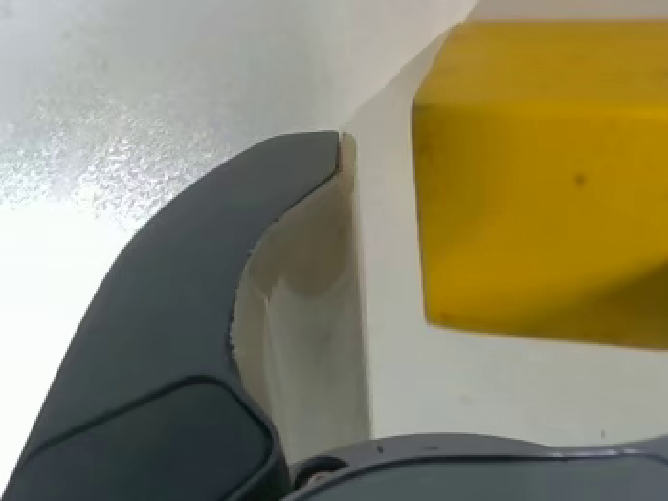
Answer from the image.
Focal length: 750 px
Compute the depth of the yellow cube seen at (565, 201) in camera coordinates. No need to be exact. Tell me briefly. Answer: The range from the camera to the yellow cube seen at (565, 201) is 98 millimeters.
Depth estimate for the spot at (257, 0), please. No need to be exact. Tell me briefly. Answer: In this image, the depth of the spot at (257, 0) is roughly 141 millimeters.
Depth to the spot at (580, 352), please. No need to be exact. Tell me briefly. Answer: The distance from the camera to the spot at (580, 352) is 165 millimeters.
